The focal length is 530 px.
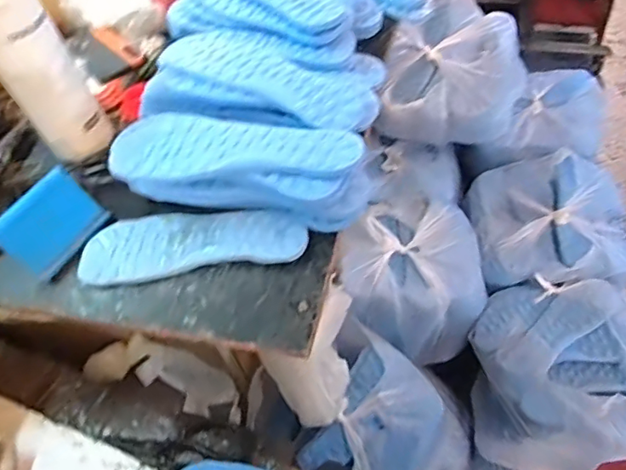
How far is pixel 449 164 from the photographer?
1150mm

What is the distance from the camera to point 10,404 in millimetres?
696

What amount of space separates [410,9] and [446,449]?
790mm

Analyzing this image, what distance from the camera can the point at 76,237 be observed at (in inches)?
23.28

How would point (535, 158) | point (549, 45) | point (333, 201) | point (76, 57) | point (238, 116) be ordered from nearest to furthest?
point (333, 201) → point (238, 116) → point (76, 57) → point (535, 158) → point (549, 45)

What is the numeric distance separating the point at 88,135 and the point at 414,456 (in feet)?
2.157

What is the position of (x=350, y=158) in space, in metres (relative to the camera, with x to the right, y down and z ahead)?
(0.038, -0.075, 0.520)

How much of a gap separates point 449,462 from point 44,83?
911 mm

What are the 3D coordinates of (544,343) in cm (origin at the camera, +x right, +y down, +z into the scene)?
(40.0, 18.7, 89.1)

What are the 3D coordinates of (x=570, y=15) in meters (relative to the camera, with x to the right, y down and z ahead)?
(0.918, -0.782, 1.835)

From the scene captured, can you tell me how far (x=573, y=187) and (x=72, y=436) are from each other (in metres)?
0.955

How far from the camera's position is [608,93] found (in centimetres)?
174.6

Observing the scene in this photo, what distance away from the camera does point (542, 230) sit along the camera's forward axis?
3.249 feet

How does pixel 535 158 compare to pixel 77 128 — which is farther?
pixel 535 158

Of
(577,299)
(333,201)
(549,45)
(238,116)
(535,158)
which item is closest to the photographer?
(333,201)

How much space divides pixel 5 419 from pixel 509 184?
36.64 inches

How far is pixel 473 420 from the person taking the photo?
1.036 meters

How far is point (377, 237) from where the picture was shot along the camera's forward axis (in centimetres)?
98.0

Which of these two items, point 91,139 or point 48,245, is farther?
point 91,139

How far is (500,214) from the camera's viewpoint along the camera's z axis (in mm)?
1059

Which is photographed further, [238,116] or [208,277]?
[238,116]

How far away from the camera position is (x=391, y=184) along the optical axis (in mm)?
1083

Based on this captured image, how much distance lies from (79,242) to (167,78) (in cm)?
21.1
